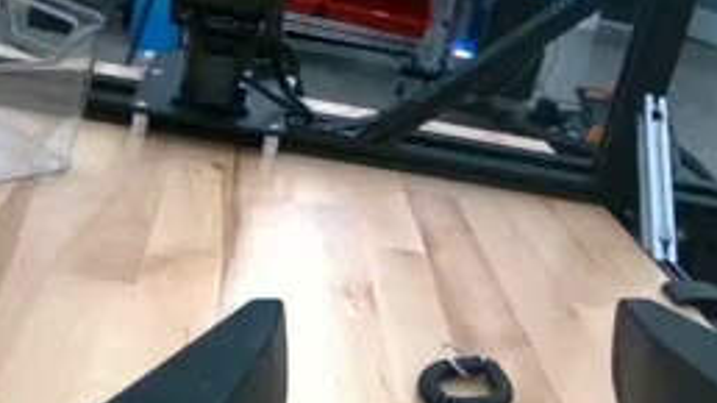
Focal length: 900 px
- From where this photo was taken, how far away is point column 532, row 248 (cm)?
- Estimated at 68.8 centimetres.
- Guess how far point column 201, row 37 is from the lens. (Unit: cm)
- The depth is 74.2 centimetres.
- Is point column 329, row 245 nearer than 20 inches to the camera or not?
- No
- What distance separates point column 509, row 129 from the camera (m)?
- The depth is 1.000 metres.
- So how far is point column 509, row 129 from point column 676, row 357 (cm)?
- Roughly 92.8 centimetres in a straight line.
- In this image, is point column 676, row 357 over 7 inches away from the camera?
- No
